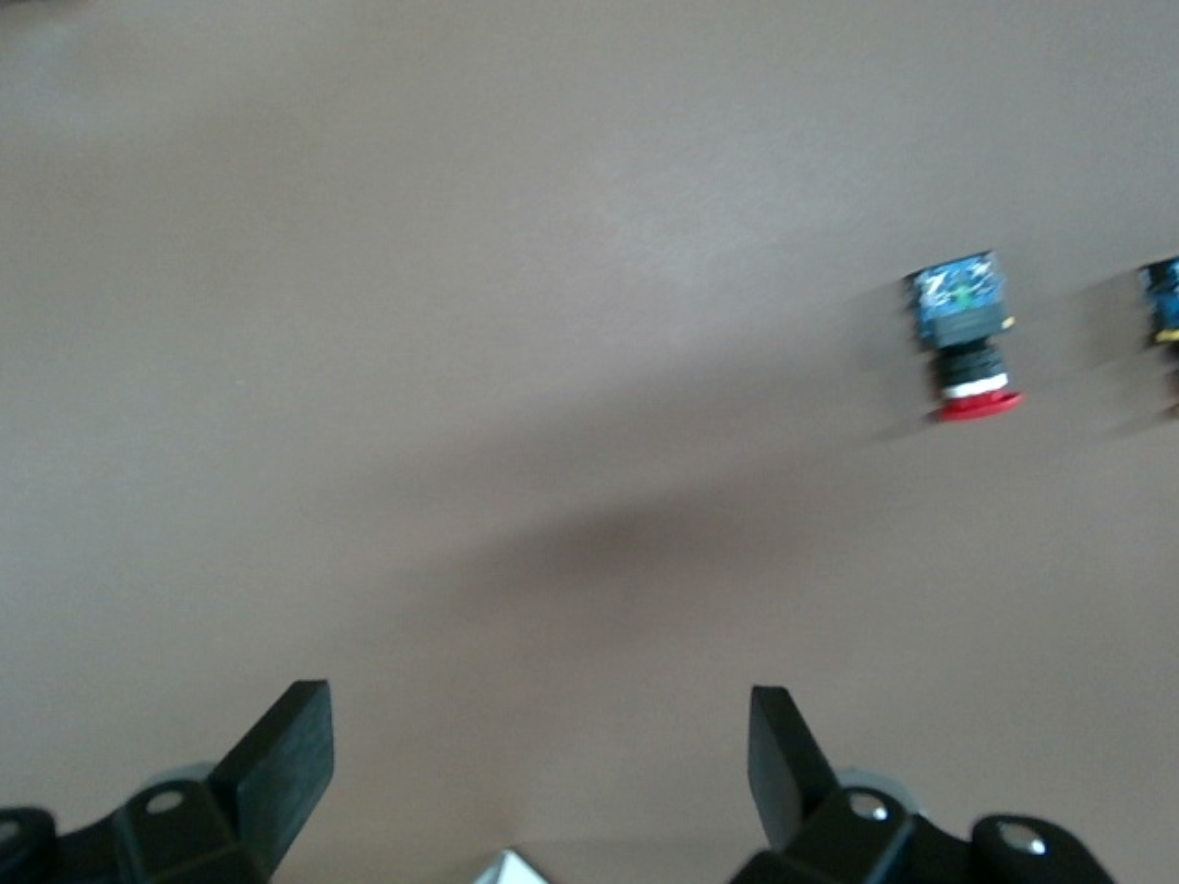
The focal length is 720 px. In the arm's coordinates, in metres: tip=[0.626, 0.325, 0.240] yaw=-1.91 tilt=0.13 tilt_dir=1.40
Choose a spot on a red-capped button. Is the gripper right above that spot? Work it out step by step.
Red-capped button: at (968, 339)
Where the gripper would land: (627, 490)
Error right in the image ≈ 0.168 m
Error up in the image ≈ 0.082 m
Image right, in the arm's axes = (cos(yaw), sin(yaw)) = (cos(-1.91), sin(-1.91)) = (-0.333, -0.943)
Image up, in the arm's axes = (-sin(yaw), cos(yaw)) = (0.943, -0.333)
Move = error right * image right + error up * image up = 0.168 * (-0.333, -0.943) + 0.082 * (0.943, -0.333) = (0.021, -0.186) m
New position = tip + move = (0.626, 0.325) + (0.021, -0.186) = (0.647, 0.139) m
Length of the move = sqrt(0.021^2 + (-0.186)^2) = 0.187 m
Lined up (within 0.02 m)? 0.187 >= 0.02, so no
